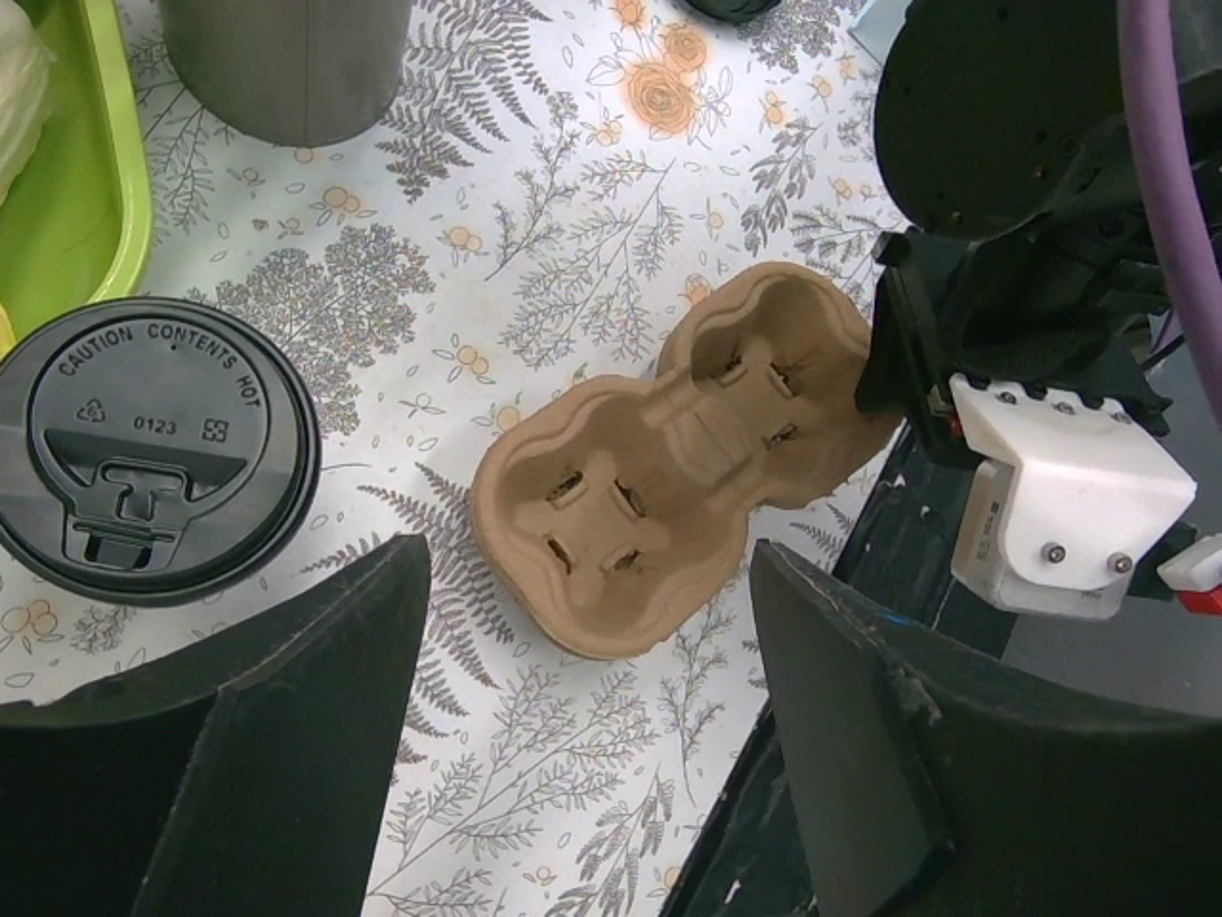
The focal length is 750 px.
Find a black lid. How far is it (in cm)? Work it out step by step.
Pixel: (159, 428)
Edges: (160, 298), (160, 604)
Apparent size = 604 - 298 = 306 px
True size ≈ 8.6 cm
Distance = focal length · true size / apparent size = 750 · 8.6 / 306 = 21.1 cm
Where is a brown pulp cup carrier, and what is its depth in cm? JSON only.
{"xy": [617, 497], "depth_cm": 35.5}
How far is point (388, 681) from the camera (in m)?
0.124
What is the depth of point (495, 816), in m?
0.336
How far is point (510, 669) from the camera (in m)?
0.349
